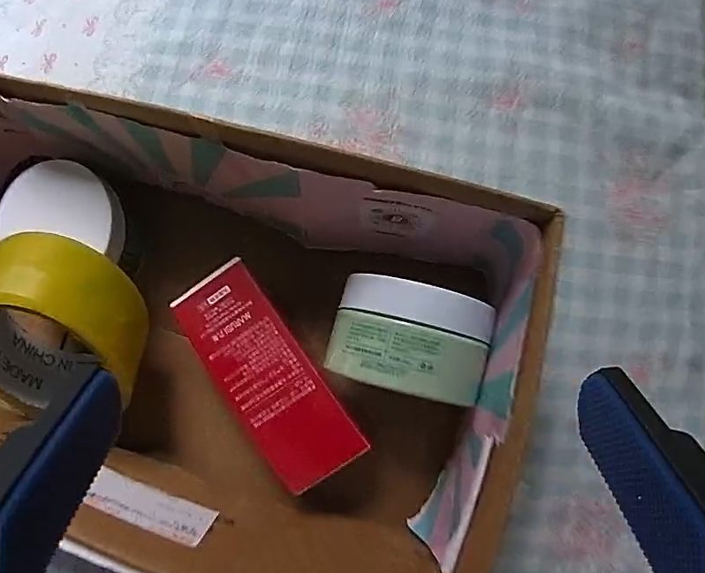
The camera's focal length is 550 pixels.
Q1. What's the distance from my viewpoint to the point at column 391, row 549 in millimeters?
A1. Around 220 mm.

Q2. what is distance of the point at column 405, row 410 to the camera
Measure in millimeters.
A2. Around 256 mm.

Q3. If I'm looking through this camera, how far away is the point at column 627, row 286 in millimeters?
A3. Around 266 mm.

Q4. How far does the camera sit from the point at column 304, row 215 in millimeters?
A4. Around 238 mm.

Q5. How far into the scene is the point at column 678, row 227, counting from the camera in millimeters?
A5. Around 268 mm.

